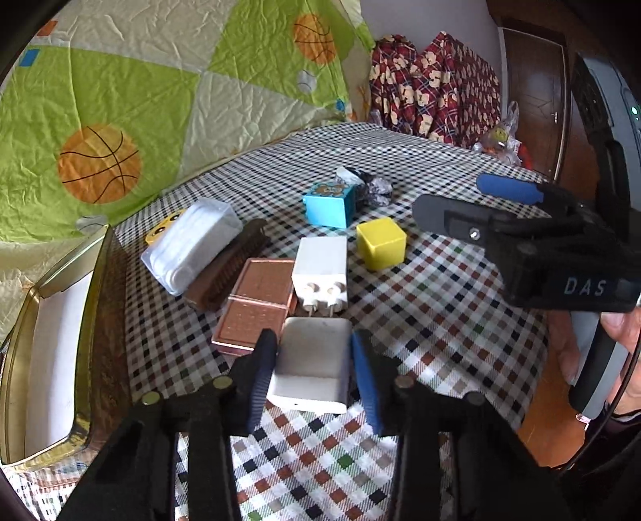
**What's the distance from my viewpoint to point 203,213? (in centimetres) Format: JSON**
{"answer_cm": 17.5}

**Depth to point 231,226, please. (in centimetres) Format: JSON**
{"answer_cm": 17.7}

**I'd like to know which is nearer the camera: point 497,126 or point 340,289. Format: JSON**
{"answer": "point 340,289"}

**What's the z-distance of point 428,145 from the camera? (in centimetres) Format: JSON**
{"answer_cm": 39.2}

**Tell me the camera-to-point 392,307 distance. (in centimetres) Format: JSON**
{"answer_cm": 15.1}

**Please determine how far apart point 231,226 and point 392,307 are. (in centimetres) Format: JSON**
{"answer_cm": 12.9}

